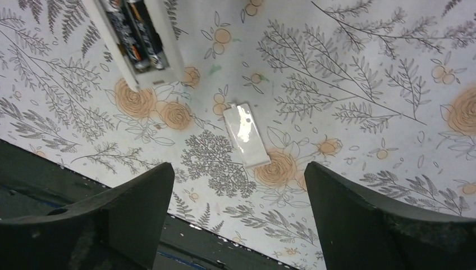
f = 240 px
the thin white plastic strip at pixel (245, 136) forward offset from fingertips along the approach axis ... 6.4 cm.
